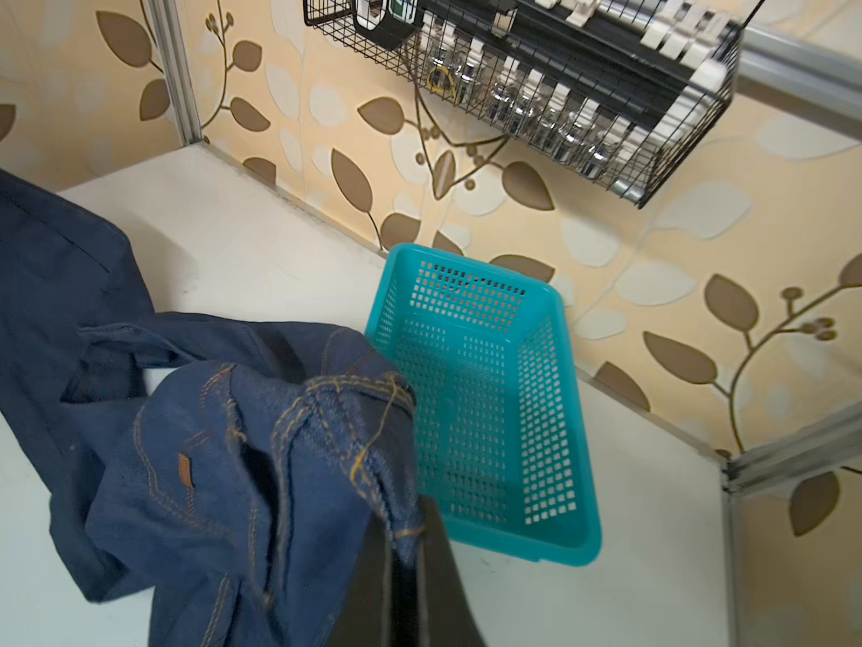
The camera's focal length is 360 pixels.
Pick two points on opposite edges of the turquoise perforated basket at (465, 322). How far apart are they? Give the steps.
Physical size ≈ 35.4 cm
Opposite edges: (453, 254), (504, 552)
Apparent size = sqrt((504 - 453)^2 + (552 - 254)^2) = 302 px
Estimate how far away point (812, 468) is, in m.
0.470
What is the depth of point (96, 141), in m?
0.693
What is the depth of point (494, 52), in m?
0.302
